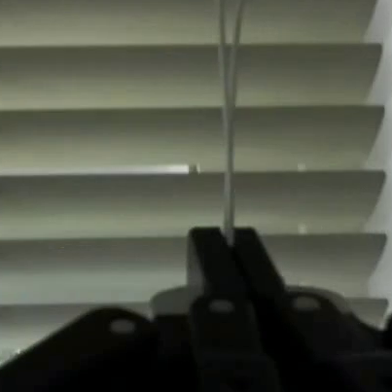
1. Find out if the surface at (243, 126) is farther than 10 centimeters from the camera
yes
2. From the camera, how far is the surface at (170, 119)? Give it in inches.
9
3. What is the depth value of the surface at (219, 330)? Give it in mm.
121
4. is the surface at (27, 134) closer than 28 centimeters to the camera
yes
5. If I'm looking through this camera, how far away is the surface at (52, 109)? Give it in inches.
9
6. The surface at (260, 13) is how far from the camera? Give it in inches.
9
